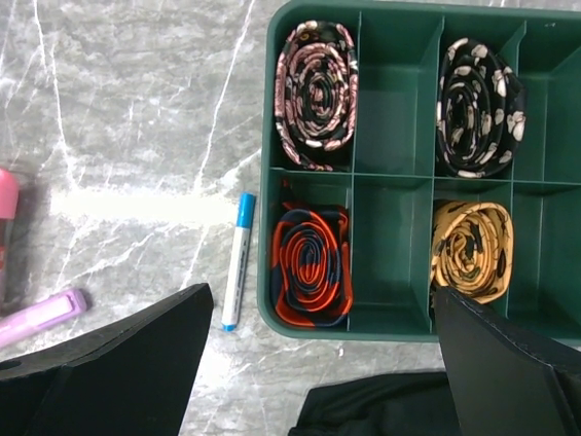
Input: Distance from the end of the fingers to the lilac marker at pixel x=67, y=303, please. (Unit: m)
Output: It measures 0.306 m.
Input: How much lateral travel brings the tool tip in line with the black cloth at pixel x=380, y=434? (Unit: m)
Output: 0.044 m right or so.
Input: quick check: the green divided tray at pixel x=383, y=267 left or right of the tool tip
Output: I'm going with right.
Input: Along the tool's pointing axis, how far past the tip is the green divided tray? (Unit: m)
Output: 0.135 m from the fingertips.
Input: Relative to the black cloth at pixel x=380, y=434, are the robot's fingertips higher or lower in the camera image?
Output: In the camera image, the robot's fingertips appear higher than the black cloth at pixel x=380, y=434.
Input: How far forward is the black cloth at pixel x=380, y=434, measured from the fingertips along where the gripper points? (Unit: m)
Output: 0.012 m in the pointing direction.
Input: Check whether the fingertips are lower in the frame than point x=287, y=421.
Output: No.
